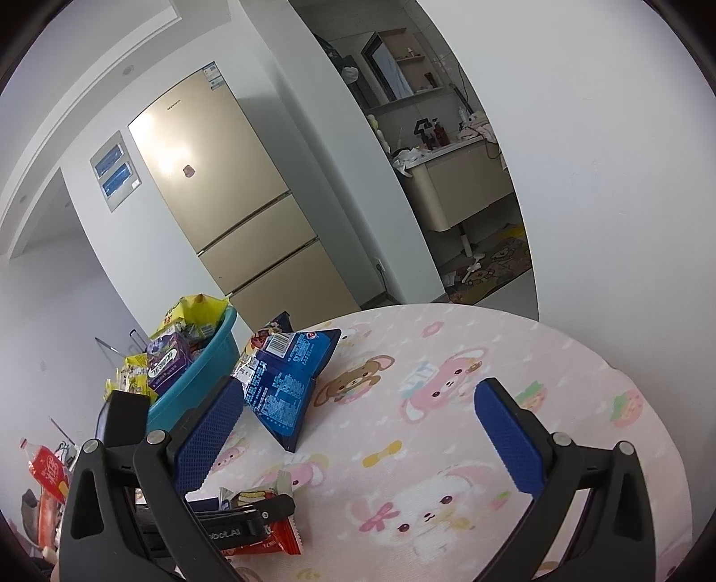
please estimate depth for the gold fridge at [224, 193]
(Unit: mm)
1037mm
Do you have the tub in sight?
yep
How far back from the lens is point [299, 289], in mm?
1268mm
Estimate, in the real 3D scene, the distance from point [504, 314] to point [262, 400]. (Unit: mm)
264mm
